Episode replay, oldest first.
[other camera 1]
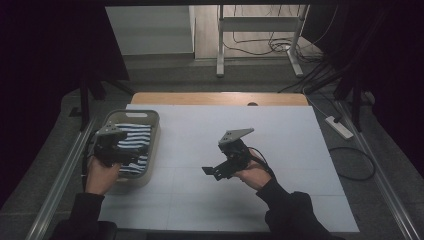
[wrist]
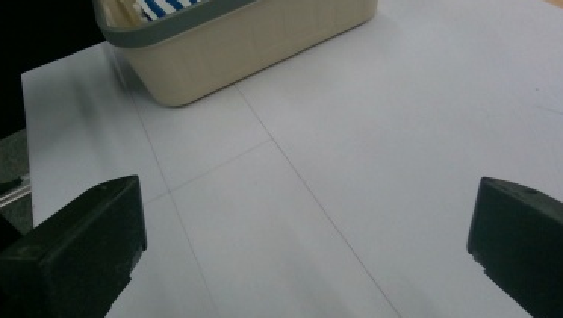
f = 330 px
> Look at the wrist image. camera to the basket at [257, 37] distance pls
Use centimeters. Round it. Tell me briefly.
28 cm, roughly.
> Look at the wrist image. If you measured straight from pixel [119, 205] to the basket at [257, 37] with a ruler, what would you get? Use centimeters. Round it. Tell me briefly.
approx 24 cm
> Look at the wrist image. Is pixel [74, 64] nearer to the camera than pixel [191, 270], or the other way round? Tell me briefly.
The nearer one is pixel [191, 270].
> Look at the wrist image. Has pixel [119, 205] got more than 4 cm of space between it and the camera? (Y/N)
Y
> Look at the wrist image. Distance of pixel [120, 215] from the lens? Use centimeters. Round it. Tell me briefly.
About 8 cm.
